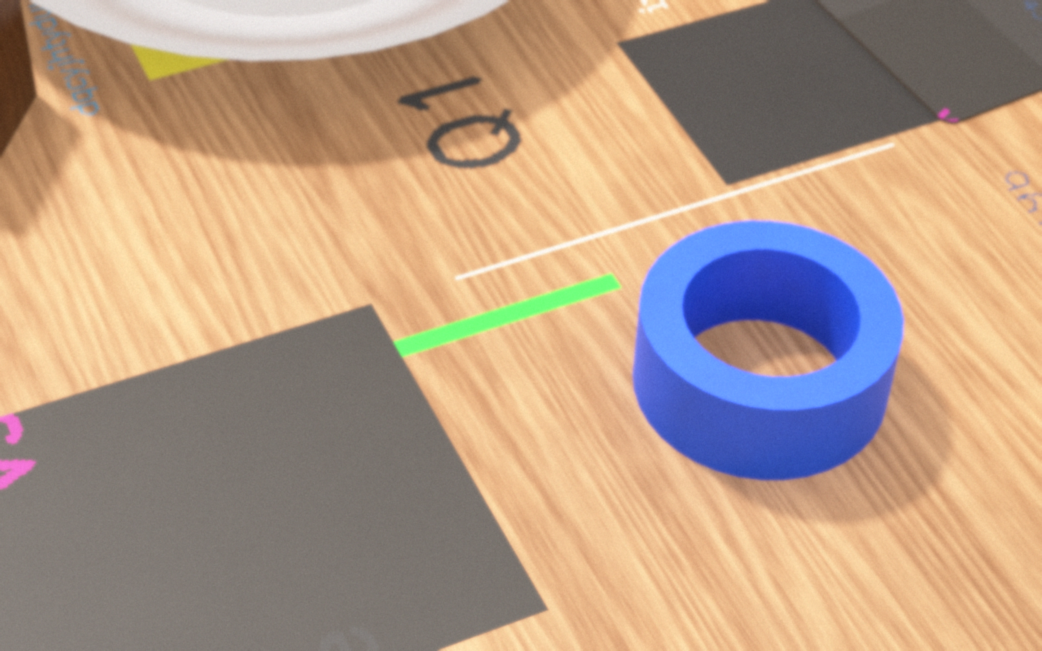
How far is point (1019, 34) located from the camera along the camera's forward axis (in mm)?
468

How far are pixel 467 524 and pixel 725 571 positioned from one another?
1.78 inches

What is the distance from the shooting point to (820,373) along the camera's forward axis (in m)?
0.371

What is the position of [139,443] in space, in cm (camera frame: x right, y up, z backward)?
(-6.8, -2.1, -38.1)

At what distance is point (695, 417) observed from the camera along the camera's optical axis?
1.226 feet

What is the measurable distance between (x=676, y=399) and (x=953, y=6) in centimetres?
14.8

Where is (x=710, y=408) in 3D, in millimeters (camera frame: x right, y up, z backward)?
(33, -14, -370)

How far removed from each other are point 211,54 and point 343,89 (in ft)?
0.117

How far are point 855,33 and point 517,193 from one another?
0.298 ft

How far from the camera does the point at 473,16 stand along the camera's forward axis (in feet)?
1.427

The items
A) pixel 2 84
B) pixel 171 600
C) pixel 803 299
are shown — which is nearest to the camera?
pixel 171 600

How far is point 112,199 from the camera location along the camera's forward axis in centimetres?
42.4

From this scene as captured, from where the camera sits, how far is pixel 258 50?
0.425 m

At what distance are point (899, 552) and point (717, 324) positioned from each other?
0.061 m

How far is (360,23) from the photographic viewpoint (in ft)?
1.449

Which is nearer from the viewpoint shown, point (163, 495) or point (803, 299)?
point (163, 495)

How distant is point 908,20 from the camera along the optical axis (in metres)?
0.470

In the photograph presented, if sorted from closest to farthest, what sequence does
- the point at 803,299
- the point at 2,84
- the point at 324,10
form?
the point at 803,299, the point at 2,84, the point at 324,10

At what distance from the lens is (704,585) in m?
0.362

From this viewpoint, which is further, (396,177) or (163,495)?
(396,177)

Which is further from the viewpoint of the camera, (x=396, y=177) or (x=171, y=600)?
(x=396, y=177)

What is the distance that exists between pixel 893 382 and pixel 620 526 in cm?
6.3

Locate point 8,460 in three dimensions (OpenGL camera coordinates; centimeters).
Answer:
(-9.1, -2.4, -37.7)
